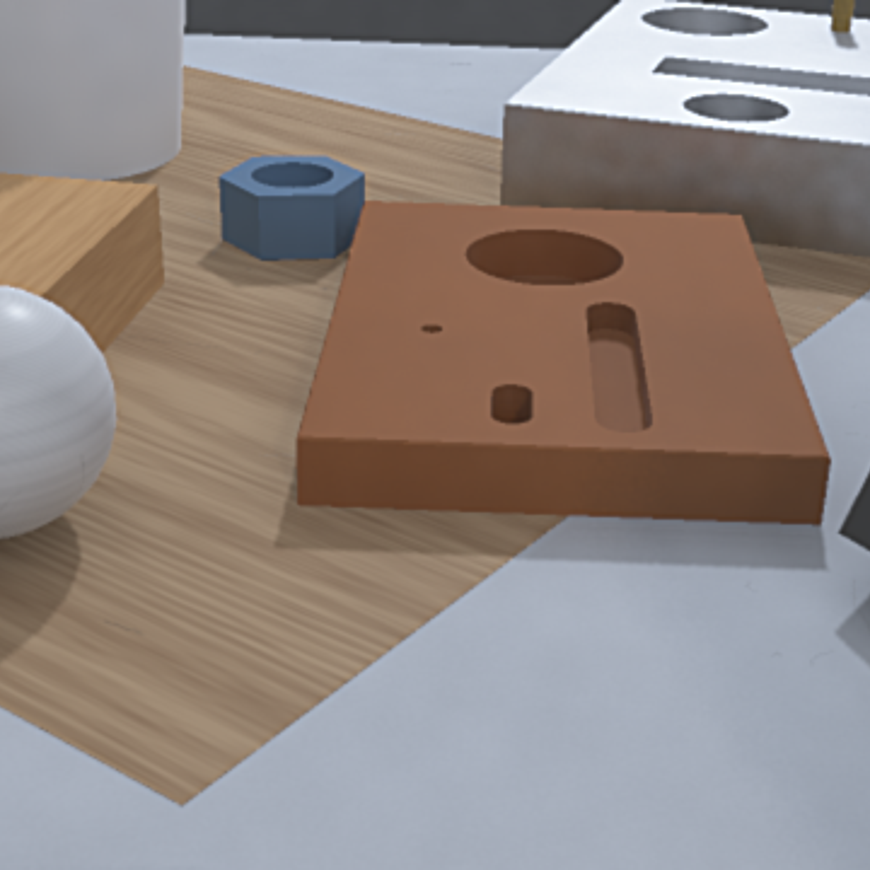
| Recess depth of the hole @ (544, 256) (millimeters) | 12 |
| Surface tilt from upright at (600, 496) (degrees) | 0 |
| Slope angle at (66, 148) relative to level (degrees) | 85 |
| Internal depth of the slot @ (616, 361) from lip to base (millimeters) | 6 |
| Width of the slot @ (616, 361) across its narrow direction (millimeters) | 11 |
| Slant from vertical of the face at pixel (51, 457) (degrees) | 1 |
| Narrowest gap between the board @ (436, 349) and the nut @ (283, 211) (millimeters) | 4 |
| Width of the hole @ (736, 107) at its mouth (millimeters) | 29 |
